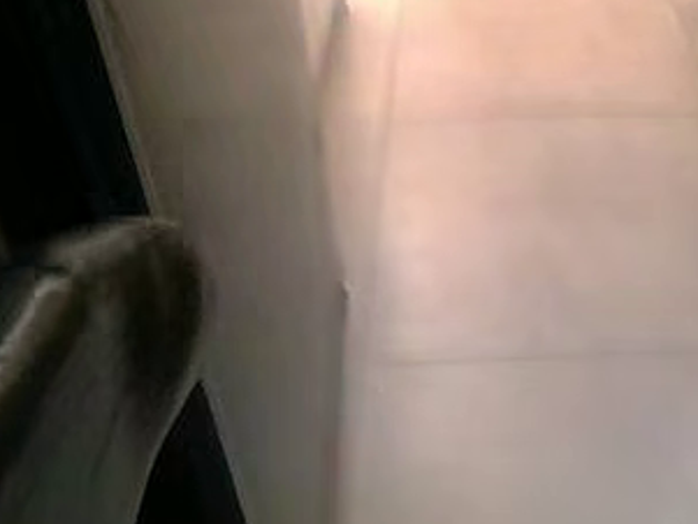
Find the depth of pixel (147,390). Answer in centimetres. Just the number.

9.3

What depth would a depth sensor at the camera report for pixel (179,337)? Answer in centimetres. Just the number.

10.0

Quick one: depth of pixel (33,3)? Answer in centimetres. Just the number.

35.0

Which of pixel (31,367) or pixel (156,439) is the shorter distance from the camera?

pixel (31,367)

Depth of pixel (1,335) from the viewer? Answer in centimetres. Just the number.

7.4

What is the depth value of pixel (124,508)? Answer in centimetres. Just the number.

9.0

